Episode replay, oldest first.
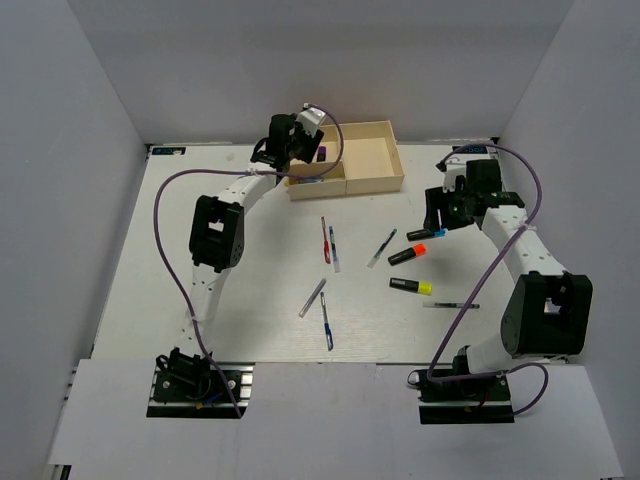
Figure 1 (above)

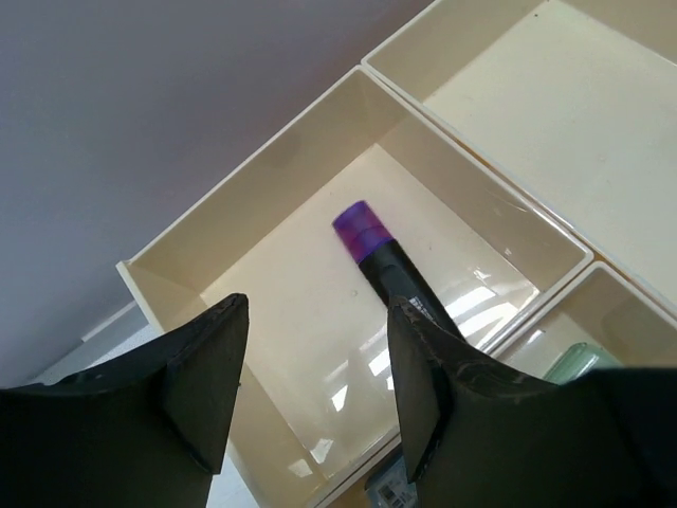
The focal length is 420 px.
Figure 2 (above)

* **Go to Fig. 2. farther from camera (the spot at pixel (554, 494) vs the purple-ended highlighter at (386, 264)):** The purple-ended highlighter at (386, 264)
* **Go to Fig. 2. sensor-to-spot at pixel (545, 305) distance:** 16 centimeters
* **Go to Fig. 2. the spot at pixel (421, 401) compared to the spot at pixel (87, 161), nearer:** The spot at pixel (421, 401)
